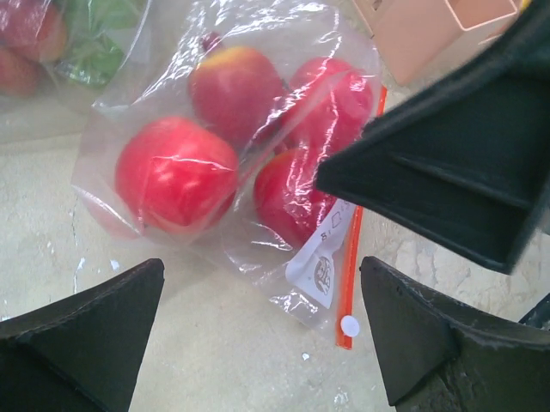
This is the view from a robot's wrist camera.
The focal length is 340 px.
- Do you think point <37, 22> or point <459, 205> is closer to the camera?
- Point <459, 205>
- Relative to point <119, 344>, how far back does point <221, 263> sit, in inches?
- 6.2 in
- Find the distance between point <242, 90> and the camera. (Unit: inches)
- 9.0 in
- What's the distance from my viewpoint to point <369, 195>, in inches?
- 5.4 in
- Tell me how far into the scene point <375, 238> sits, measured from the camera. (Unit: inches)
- 12.3 in
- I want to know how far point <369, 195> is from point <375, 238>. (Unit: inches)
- 7.4 in
